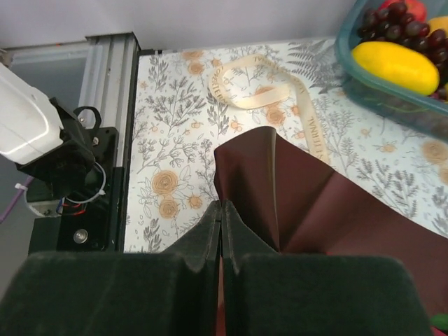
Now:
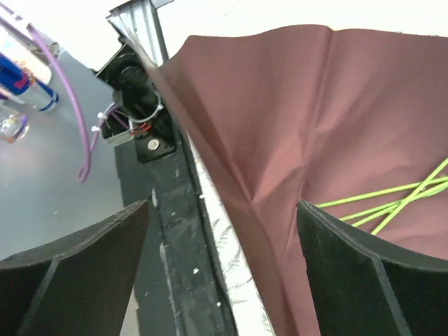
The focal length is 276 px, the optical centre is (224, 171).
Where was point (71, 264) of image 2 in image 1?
on the gripper
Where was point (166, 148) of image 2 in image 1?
[94, 245]
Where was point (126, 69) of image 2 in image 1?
[61, 166]
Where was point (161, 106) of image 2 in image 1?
[103, 192]
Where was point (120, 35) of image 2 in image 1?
[61, 125]
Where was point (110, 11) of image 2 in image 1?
[86, 38]
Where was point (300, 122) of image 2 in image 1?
hidden
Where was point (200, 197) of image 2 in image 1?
hidden
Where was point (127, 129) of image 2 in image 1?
[58, 201]
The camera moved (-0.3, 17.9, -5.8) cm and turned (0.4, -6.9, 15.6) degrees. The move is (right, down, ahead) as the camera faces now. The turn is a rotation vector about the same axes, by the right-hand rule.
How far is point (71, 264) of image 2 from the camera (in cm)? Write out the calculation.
Match in image 1: it moves with the camera, so can't triangulate
Depth by eye ~ 7.5 cm
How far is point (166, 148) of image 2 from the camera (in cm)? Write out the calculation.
Match in image 1: (94, 245)
Lens distortion: small
With the camera's turn undone = (94, 245) rotated by (-0.4, 6.9, -15.6) degrees = (155, 270)
Parallax in y = 270 - 148 = 122 px
Pixels from centre = 270 - 171 = 99 px
Depth = (focal length * move down - pixels from centre * move ahead) / parallax = (276 * 17.9 - 99 * (-5.8)) / 122 = (4940.4 - (-574.2)) / 122 = 5514.6 / 122 = 45.2 cm
